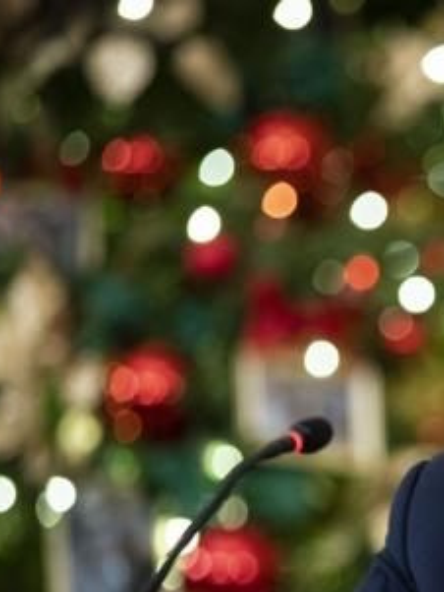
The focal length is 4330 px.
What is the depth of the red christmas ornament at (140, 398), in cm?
956.2
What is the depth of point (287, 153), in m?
9.695
